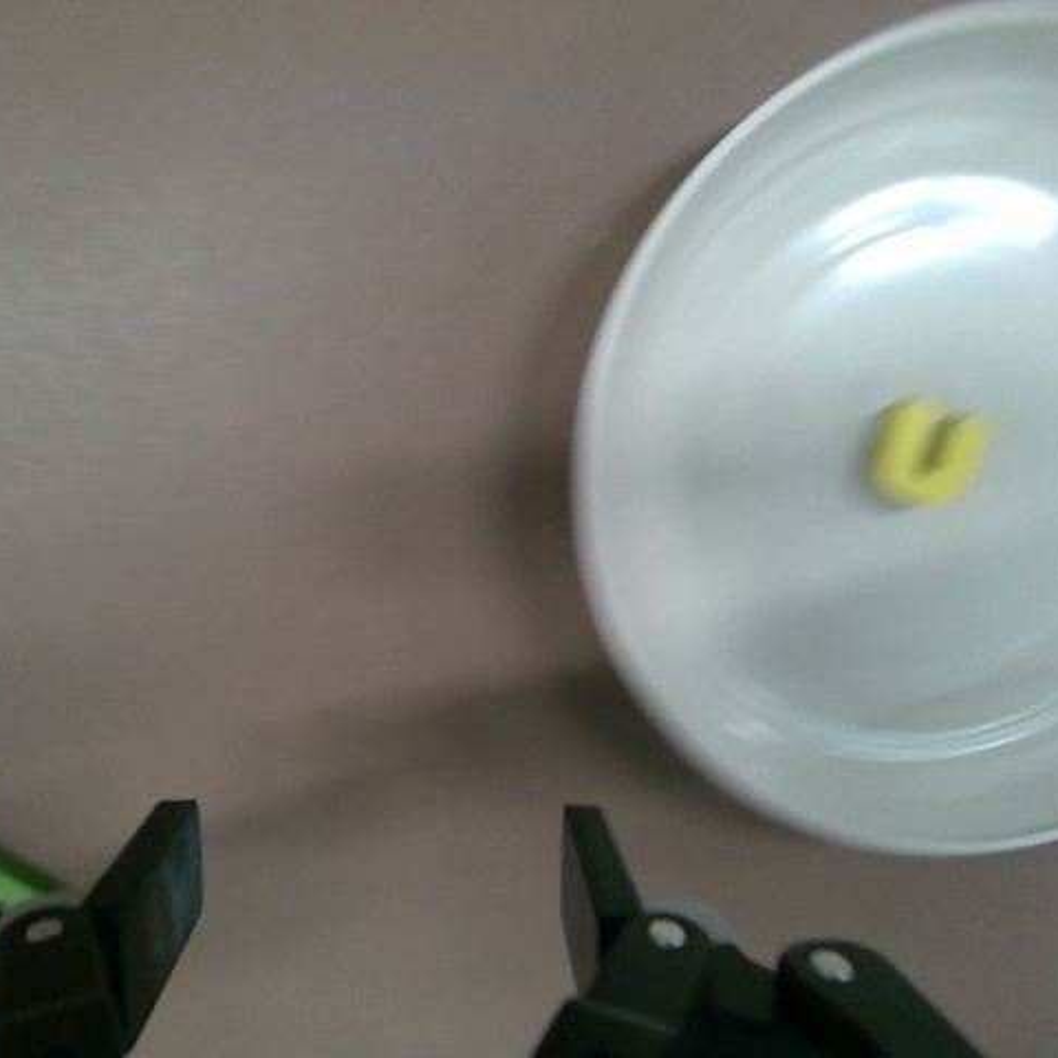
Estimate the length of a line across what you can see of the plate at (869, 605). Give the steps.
Actual span ≈ 18.8 cm
Opposite edges: (857, 47), (857, 843)
Span in pixels = 843 − 47 = 796 px
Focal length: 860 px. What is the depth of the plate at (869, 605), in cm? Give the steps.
Depth = focal length × actual span / span in pixels = 860 × 18.8 / 796 = 20.3 cm
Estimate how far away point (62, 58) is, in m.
0.203
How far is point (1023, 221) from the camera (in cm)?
20.8
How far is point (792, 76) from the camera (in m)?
0.206
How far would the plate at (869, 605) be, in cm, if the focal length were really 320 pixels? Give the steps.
Depth = focal length × actual span / span in pixels = 320 × 18.8 / 796 = 7.6 cm
